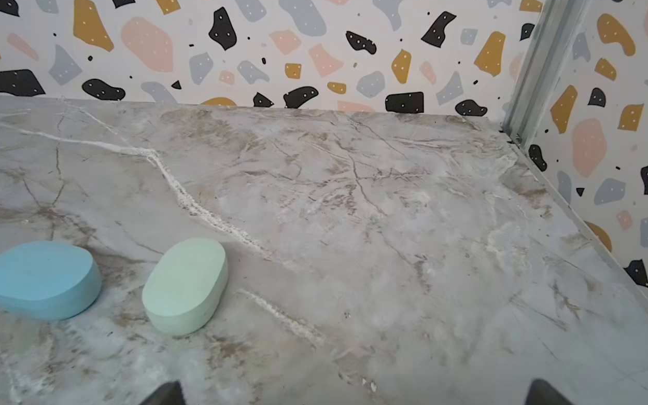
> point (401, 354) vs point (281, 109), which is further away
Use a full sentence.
Of point (401, 354) and point (281, 109), the one farther from the camera is point (281, 109).
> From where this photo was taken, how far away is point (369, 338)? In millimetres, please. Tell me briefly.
Point (369, 338) has a depth from the camera of 219 millimetres.
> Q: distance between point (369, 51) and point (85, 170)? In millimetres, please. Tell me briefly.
distance from point (369, 51) to point (85, 170) is roughly 337 millimetres
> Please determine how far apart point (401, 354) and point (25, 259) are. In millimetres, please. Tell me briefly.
The 3D distance between point (401, 354) and point (25, 259) comes to 238 millimetres.
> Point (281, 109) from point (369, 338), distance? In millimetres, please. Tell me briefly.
distance from point (281, 109) to point (369, 338) is roughly 322 millimetres
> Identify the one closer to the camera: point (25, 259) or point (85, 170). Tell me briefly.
Depth-wise, of point (25, 259) and point (85, 170), the nearer is point (25, 259).
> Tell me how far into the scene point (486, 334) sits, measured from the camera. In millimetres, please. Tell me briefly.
Point (486, 334) lies at roughly 222 millimetres from the camera.
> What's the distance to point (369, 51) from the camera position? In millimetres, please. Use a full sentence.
The distance from the camera to point (369, 51) comes out to 450 millimetres.
